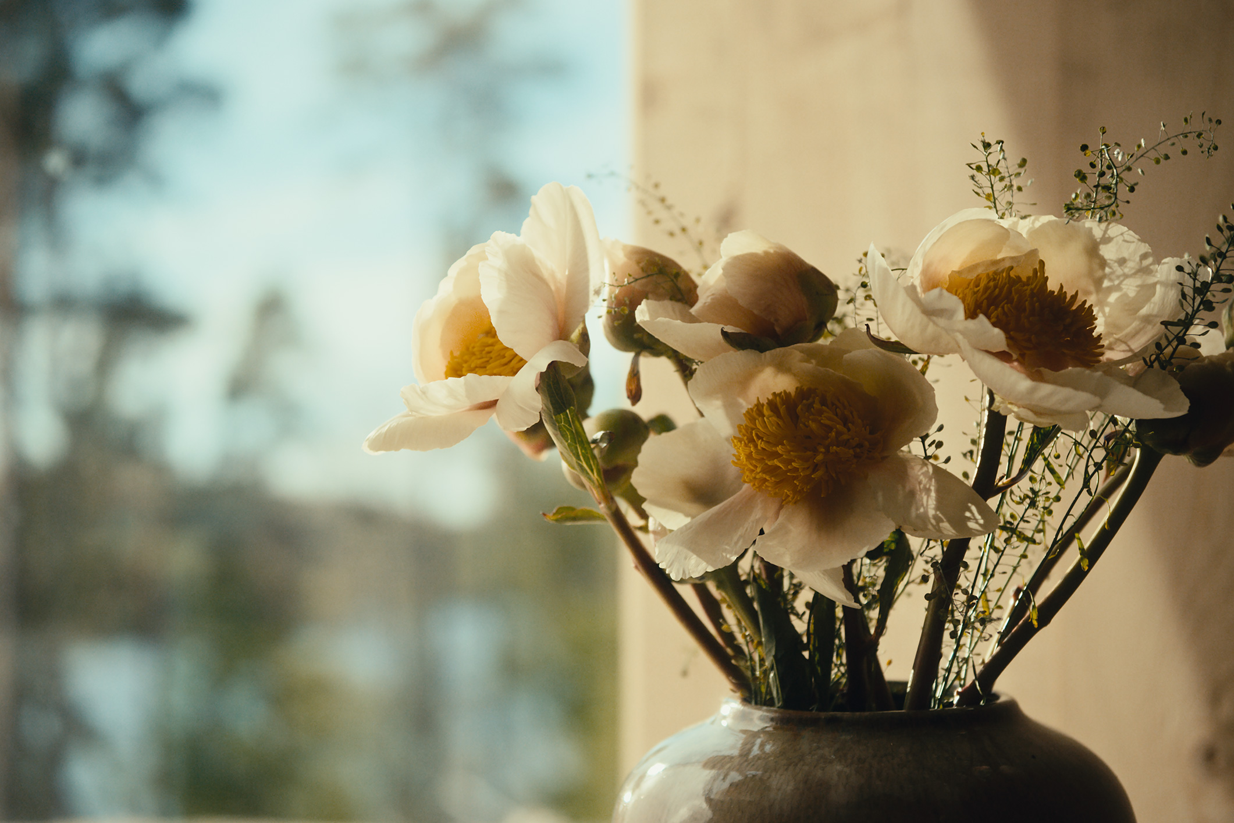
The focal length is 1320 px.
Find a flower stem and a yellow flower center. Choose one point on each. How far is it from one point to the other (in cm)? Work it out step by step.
Flower stem: at (952, 569), depth ≈ 47.4 cm
Yellow flower center: at (1033, 317), depth ≈ 44.4 cm
Difference across the image ≈ 9.1 cm
Depth difference = 47.4 - 44.4 = 3.0 cm
Total distance = √(difference across the image² + depth difference²) = √(9.1² + 3.0²) = 9.6 cm
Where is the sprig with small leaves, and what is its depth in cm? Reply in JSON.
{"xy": [1127, 165], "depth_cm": 47.2}
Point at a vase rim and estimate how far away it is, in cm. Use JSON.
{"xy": [860, 717], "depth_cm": 46.6}
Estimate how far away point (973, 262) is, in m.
0.464
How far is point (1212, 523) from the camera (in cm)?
66.7
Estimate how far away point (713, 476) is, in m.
0.486
